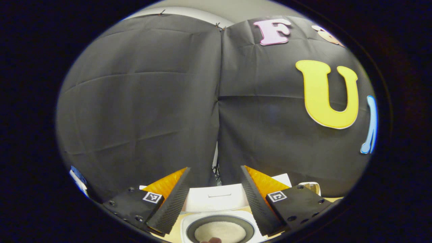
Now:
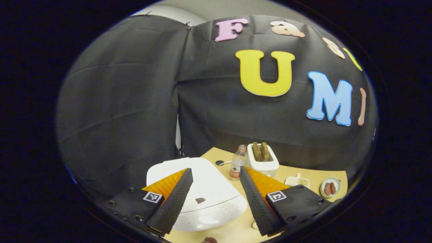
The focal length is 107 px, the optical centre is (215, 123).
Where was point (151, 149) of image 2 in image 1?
hidden
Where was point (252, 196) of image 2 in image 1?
on the gripper
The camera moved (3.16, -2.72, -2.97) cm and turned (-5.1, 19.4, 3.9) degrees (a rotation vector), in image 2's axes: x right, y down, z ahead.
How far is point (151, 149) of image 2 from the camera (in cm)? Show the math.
Match in image 1: hidden, so can't triangulate
Depth ≈ 57.5 cm
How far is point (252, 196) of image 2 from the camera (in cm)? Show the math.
Match in image 1: it moves with the camera, so can't triangulate
Depth ≈ 7.7 cm
